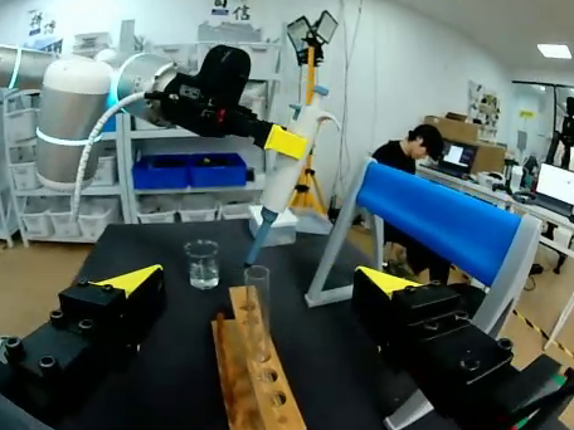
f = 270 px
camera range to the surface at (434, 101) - 115.5 in.
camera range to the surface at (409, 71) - 104.6 in.
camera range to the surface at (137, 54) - 11.1 in.
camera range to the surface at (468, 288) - 42.0 in.
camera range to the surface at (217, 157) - 85.7 in.
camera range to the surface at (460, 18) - 88.1 in.
